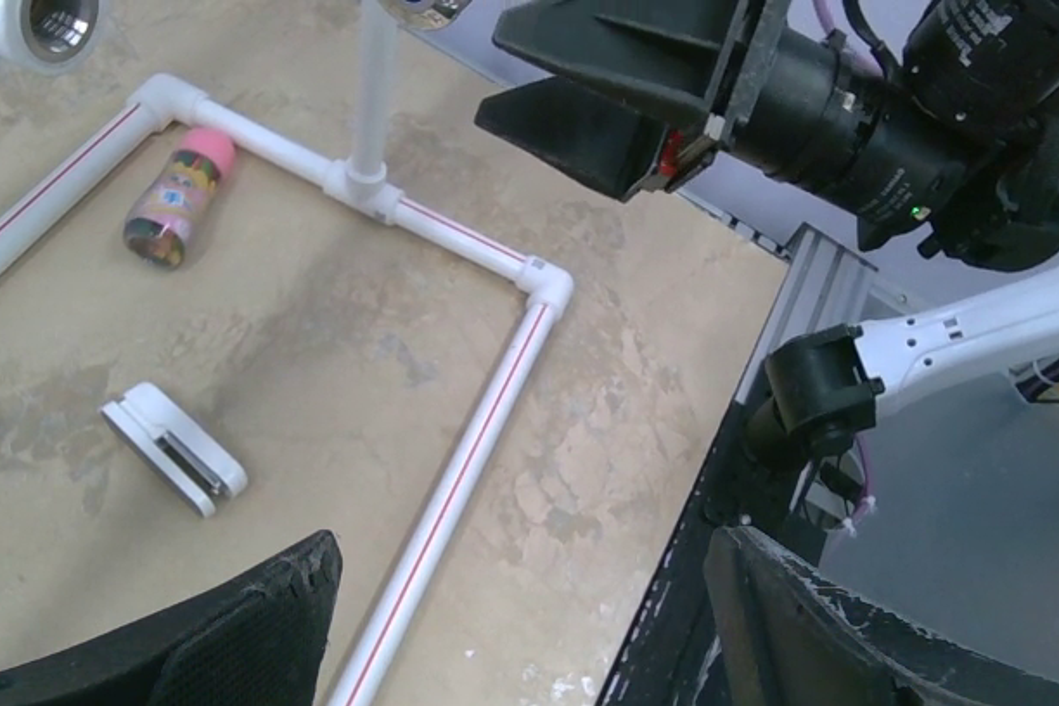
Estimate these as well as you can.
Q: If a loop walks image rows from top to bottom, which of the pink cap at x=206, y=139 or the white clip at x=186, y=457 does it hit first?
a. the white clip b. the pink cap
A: b
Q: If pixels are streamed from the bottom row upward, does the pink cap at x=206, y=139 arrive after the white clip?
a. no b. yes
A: b
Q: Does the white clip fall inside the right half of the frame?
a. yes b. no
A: b
